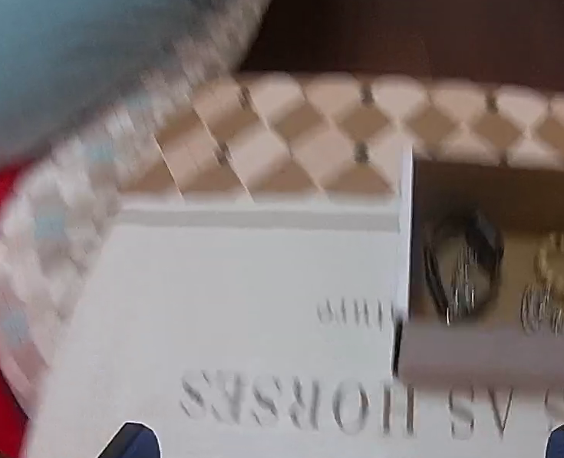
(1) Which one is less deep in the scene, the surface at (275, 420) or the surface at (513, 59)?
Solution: The surface at (275, 420)
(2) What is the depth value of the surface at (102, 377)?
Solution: About 0.291 metres
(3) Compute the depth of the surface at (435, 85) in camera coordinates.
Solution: About 0.437 metres
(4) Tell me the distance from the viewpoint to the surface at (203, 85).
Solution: About 0.503 metres
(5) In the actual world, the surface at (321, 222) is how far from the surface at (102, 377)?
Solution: About 0.190 metres
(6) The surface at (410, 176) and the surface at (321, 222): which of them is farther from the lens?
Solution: The surface at (321, 222)
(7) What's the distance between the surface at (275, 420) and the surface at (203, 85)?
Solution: About 0.375 metres
